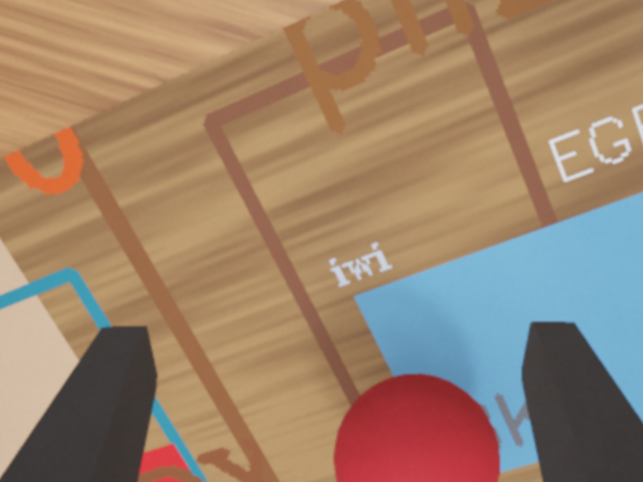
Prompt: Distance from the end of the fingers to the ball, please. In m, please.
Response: 0.08

